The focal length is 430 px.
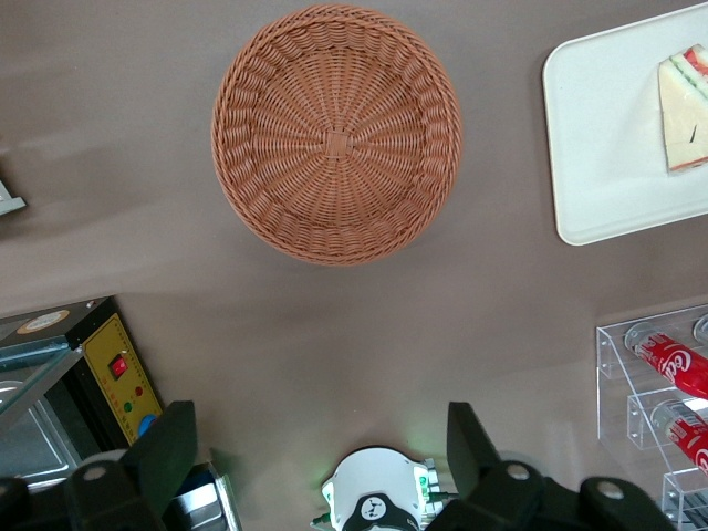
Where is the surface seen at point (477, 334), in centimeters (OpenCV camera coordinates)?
(18.6, 9.8, 66.5)

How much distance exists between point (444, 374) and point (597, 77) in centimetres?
46.6

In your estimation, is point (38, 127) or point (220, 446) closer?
point (38, 127)

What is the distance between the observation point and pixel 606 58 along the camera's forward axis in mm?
528

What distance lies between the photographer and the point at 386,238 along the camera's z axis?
556mm

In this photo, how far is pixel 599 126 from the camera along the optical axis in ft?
1.829

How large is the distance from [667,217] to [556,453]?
43.6cm

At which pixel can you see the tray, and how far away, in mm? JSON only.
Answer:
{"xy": [603, 143], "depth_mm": 565}

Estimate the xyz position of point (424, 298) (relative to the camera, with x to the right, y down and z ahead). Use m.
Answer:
(0.100, 0.040, 0.638)

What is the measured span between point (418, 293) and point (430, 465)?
333 mm

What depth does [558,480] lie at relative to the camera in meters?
0.782

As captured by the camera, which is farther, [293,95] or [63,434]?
[63,434]

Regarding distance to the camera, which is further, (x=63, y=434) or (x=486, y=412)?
(x=486, y=412)

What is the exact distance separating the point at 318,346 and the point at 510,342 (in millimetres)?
301

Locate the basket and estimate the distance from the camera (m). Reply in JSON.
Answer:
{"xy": [336, 132], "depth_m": 0.537}

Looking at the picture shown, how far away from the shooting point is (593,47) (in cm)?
52.2

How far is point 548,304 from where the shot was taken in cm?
65.1

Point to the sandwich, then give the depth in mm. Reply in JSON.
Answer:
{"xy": [686, 104], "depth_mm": 528}

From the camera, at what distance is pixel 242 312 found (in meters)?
0.636

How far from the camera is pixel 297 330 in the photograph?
0.650 metres
